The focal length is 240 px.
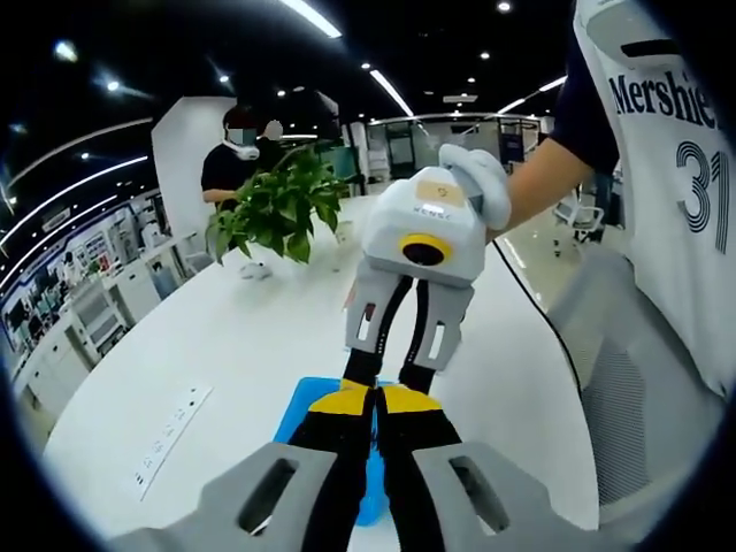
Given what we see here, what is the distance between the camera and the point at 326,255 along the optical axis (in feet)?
2.53

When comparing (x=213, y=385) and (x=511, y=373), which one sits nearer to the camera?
(x=511, y=373)

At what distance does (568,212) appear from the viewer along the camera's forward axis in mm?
1666

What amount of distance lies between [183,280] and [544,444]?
373.4cm

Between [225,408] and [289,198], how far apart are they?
0.44 meters

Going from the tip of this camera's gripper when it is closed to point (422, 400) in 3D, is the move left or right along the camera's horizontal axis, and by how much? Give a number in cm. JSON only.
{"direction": "right", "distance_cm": 1.8}

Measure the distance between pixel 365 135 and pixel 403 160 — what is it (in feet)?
4.03

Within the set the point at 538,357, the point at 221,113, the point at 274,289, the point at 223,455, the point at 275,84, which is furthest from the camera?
the point at 275,84

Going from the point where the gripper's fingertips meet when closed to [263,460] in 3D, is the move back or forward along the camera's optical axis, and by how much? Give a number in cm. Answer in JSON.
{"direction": "back", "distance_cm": 6.9}

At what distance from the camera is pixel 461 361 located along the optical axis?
329 millimetres

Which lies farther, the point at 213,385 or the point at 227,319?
the point at 227,319

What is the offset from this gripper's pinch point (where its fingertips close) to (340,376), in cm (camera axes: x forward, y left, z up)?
(22.7, 5.1, -9.1)

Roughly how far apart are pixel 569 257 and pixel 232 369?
277.4 centimetres

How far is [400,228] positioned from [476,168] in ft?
0.20

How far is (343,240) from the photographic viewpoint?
0.79 meters

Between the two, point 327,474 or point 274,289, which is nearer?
point 327,474

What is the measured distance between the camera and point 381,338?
0.537 feet

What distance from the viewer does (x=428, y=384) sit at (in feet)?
0.48

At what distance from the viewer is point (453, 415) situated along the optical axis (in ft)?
0.83

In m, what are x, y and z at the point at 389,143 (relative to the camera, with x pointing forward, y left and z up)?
(5.642, -0.439, 3.492)

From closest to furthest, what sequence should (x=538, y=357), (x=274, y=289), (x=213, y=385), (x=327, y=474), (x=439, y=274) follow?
(x=327, y=474) → (x=439, y=274) → (x=538, y=357) → (x=213, y=385) → (x=274, y=289)

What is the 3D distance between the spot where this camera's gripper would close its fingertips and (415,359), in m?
0.04

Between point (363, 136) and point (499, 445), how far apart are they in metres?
6.73

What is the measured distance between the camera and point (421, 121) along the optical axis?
5259mm

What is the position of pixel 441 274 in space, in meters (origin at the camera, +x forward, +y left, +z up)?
(0.150, -0.043, 0.002)

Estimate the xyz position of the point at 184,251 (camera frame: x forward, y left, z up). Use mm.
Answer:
(2279, 2270, 313)

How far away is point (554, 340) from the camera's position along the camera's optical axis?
308 millimetres
